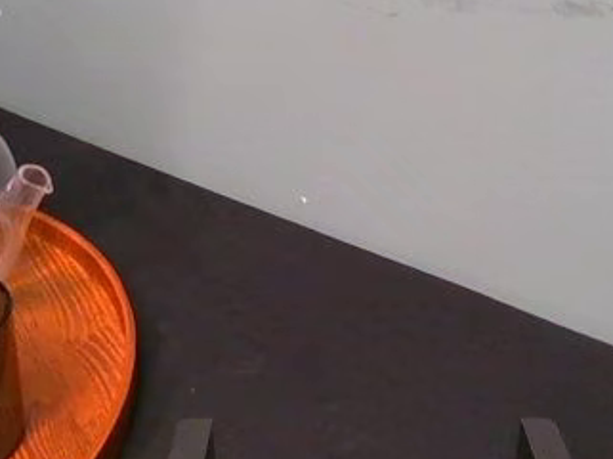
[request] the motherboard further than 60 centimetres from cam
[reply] I can't tell, because I don't see any motherboard.
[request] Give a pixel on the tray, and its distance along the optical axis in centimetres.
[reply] (x=79, y=320), 37 centimetres
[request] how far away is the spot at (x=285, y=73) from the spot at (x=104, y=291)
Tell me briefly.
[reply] Roughly 17 centimetres.
